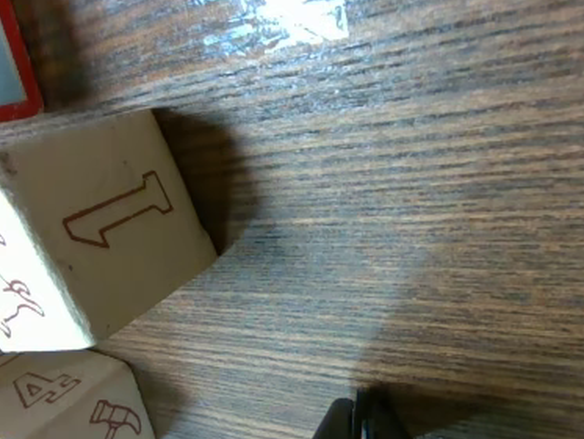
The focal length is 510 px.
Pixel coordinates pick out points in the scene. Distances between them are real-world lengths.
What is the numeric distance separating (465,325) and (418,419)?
0.95 inches

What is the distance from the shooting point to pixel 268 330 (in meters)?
0.10

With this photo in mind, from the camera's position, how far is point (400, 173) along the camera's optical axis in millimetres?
72

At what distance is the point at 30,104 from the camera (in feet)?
0.35

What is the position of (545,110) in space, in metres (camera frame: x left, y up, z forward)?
(-0.030, 0.013, 0.058)

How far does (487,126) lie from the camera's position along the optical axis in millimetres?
62

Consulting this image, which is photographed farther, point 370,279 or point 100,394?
point 100,394

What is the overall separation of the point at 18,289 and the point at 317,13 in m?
0.06

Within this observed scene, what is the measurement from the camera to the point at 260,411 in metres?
0.11

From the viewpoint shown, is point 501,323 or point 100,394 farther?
point 100,394

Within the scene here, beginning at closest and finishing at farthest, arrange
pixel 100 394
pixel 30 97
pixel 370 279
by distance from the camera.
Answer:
pixel 370 279, pixel 30 97, pixel 100 394

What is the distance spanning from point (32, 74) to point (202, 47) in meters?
0.04

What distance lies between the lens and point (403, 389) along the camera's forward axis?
8.8cm

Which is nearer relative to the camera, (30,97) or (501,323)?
(501,323)

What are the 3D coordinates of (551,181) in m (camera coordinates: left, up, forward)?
(-0.033, 0.005, 0.060)

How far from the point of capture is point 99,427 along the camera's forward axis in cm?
12.7

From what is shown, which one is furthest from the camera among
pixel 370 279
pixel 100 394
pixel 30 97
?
pixel 100 394

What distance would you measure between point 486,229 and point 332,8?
3.6 centimetres

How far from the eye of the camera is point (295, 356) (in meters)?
0.10

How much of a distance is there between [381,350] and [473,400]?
1.7cm

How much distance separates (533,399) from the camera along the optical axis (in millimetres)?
74

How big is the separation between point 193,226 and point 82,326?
0.03 metres

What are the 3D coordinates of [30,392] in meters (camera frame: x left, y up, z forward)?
(0.061, -0.041, 0.128)
